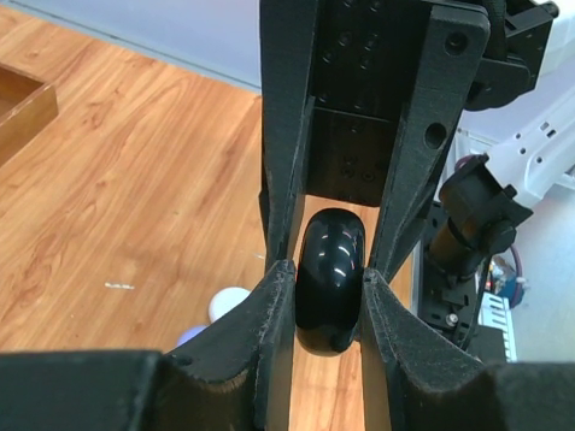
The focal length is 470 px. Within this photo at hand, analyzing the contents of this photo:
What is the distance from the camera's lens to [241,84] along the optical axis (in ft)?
2.59

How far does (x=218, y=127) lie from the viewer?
2.130 feet

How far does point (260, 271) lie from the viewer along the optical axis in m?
0.51

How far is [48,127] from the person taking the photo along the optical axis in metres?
0.58

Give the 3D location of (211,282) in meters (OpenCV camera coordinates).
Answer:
(-0.076, 0.068, 0.488)

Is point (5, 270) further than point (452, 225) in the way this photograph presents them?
No

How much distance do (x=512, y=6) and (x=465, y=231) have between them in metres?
0.24

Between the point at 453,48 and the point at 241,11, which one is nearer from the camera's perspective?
the point at 453,48

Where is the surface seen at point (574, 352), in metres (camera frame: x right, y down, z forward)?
(0.340, 0.163, 0.527)

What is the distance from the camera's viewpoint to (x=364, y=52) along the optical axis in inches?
7.04

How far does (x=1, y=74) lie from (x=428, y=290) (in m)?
0.55

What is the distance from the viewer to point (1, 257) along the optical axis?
1.499ft

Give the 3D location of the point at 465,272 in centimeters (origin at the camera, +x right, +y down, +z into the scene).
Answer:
(20.8, 6.7, 53.2)

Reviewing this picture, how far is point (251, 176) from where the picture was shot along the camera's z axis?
1.970 ft

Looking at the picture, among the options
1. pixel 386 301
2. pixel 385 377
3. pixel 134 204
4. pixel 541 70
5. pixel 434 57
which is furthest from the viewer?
pixel 134 204

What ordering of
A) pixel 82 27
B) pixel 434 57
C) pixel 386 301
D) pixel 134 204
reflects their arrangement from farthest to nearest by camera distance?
pixel 82 27 > pixel 134 204 > pixel 434 57 > pixel 386 301

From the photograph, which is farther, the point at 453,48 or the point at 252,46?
the point at 252,46

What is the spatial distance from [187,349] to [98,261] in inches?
16.85

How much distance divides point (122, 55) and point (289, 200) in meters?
0.62

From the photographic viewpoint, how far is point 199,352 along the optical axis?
79 millimetres

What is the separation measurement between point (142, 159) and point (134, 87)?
0.473 ft

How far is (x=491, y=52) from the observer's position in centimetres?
26.6

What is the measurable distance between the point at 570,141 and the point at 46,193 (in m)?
0.53
